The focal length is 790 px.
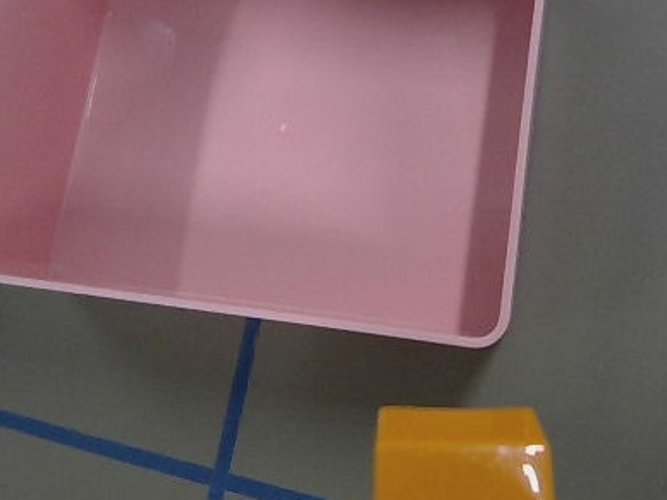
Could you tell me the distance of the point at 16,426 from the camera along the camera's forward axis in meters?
0.529

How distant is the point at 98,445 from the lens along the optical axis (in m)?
0.509

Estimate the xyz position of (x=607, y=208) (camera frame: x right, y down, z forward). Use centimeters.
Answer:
(15.5, -2.3, 43.8)

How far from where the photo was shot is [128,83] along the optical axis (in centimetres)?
54.6

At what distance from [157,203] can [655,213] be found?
307 mm

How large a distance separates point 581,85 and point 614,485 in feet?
0.736

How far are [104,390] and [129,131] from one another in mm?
169

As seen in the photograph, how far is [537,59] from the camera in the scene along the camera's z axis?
365 mm

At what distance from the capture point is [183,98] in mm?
530

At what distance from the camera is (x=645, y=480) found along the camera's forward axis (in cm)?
41.1

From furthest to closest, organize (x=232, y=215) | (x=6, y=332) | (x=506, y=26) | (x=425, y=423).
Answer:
(x=6, y=332)
(x=232, y=215)
(x=506, y=26)
(x=425, y=423)

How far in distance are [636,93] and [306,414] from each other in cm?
26.8

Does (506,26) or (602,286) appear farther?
(506,26)

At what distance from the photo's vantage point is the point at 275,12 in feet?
1.708

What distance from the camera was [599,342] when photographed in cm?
42.8

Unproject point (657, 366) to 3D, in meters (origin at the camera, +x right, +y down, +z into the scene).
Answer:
(0.173, 0.063, 0.417)

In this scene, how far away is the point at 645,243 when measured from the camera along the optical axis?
429 millimetres

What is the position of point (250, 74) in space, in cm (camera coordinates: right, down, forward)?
(-5.4, -11.4, 51.8)

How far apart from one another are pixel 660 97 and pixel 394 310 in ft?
0.645

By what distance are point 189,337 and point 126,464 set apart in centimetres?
8.5

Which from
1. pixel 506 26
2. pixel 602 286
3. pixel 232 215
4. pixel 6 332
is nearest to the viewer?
pixel 602 286

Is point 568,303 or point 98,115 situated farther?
point 98,115

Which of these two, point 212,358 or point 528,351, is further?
point 212,358
